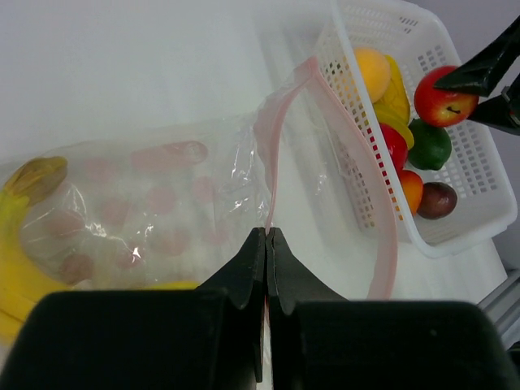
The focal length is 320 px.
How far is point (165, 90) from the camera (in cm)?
34.7
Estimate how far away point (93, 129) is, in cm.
29.9
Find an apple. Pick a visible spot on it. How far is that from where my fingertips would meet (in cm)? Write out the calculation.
Where the fingertips would meet: pixel (266, 236), depth ~ 14.9 cm
Apple: pixel (443, 97), depth ~ 40.2 cm
Forward = object depth - fingertip depth = 40.2 - 14.9 = 25.3 cm
Right of the fingertips ~ 22.8 cm
Down from the fingertips ~ -14.4 cm
Straight-line distance = sqrt(forward**2 + right**2 + down**2) = sqrt(25.3**2 + 22.8**2 + (-14.4)**2) = 37.0 cm
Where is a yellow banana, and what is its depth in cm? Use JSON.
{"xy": [16, 268], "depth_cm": 23.9}
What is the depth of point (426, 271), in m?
0.483
